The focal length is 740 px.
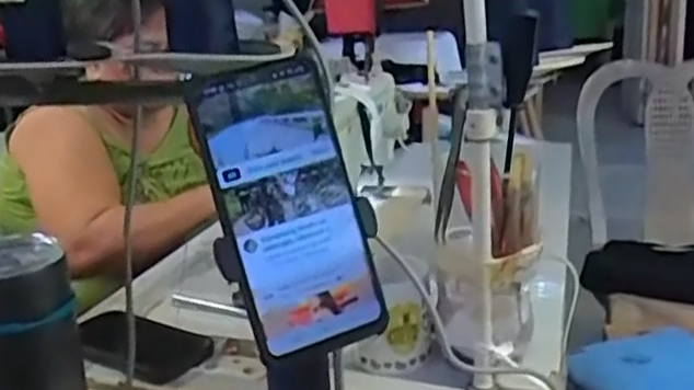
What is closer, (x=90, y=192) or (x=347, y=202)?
(x=347, y=202)

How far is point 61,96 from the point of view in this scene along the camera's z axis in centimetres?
56.9

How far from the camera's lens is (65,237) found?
131.6 cm

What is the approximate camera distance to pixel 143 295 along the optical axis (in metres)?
0.98

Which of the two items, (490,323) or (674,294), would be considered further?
(674,294)

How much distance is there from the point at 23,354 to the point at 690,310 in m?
1.33

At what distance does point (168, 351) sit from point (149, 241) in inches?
13.75

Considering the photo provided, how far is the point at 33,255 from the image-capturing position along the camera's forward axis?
1.973ft

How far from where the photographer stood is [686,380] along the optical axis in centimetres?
128.1

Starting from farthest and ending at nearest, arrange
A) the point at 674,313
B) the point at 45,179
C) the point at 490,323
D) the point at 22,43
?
the point at 674,313 → the point at 45,179 → the point at 490,323 → the point at 22,43

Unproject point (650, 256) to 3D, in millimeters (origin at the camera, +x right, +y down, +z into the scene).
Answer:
(691, 141, 1686)

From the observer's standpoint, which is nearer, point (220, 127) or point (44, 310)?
point (220, 127)

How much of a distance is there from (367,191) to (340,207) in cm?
90.6

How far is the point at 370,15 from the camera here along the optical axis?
2.29 metres

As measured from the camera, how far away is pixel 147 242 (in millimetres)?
1130

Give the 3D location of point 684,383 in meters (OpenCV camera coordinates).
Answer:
(0.583, 0.326, 1.279)

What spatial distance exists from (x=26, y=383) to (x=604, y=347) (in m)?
1.03

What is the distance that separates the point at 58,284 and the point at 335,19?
74.98 inches

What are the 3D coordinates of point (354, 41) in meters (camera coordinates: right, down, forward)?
(0.023, -0.487, 2.347)

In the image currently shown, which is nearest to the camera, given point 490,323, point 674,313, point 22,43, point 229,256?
point 229,256

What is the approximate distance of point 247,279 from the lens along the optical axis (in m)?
0.41

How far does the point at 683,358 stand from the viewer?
131.8cm

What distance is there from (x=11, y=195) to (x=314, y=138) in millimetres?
1092
